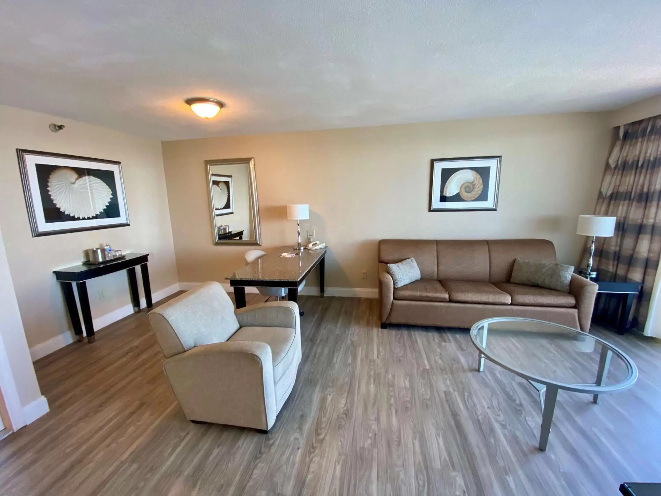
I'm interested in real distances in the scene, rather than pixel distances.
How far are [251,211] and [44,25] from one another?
110 inches

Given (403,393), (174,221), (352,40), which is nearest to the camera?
(352,40)

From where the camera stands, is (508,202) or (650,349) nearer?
(650,349)

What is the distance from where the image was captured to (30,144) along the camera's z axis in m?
2.57

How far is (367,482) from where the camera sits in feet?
4.71

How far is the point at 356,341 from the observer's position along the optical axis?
2820 millimetres

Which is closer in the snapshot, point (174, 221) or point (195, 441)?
point (195, 441)

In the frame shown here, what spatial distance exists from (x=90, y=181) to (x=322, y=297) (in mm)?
3141

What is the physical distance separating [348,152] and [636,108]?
303cm

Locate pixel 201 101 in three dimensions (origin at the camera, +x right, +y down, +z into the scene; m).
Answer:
(-1.13, -1.28, 2.38)

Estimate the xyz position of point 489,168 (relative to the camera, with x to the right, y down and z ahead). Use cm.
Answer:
(200, -100, 342)

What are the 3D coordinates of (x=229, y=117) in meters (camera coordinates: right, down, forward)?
(-1.09, -1.41, 2.93)

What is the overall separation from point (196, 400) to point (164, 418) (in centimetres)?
40

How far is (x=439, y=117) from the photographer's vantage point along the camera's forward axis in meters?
3.21

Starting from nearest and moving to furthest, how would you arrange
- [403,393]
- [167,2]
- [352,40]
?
[167,2] < [352,40] < [403,393]

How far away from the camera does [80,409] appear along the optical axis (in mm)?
1985

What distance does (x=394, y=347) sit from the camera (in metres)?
2.71

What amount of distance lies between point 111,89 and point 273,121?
150cm

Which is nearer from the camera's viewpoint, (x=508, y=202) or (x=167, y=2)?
(x=167, y=2)

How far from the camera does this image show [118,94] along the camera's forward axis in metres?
2.23

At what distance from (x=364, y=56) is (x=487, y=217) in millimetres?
2690

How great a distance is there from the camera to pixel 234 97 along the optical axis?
2371mm

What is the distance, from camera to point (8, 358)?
5.79 ft
